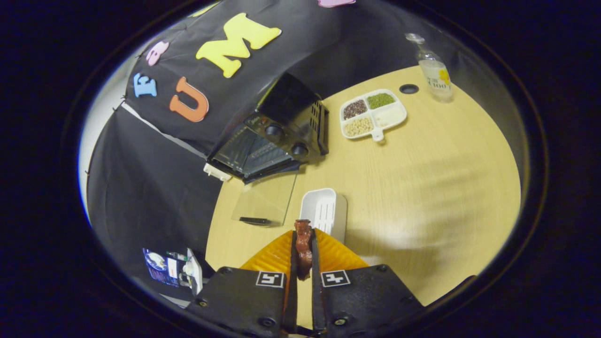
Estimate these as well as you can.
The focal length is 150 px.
Tell me if the small white dish near column 324, row 211 is beyond 600 millimetres from the camera. Return a boolean.
Answer:
false
Can you tell how far the white divided tray near column 373, row 115 is from the camera? Use millimetres. Digits only.
Answer:
303
Depth-wise, which is further back, the black toaster oven near column 277, row 133 or the wooden table near column 422, row 197?
Answer:
black toaster oven
what is distance of the spot at column 185, row 109 to the camera
Use millimetres. Digits only.
Answer:
604
Of the two, the spot at column 322, row 227 and the spot at column 340, row 111, which is closest to the camera?
Answer:
spot at column 322, row 227
If you measured from the camera, how much farther would the spot at column 195, row 179 be than the spot at column 253, row 113? Use millimetres. Digits only.
Answer:
581
what depth is the spot at column 318, row 62 at
Use millimetres. Digits only.
Answer:
423
The spot at column 323, row 117: less than 200 millimetres from camera? Return a boolean.
Answer:
false
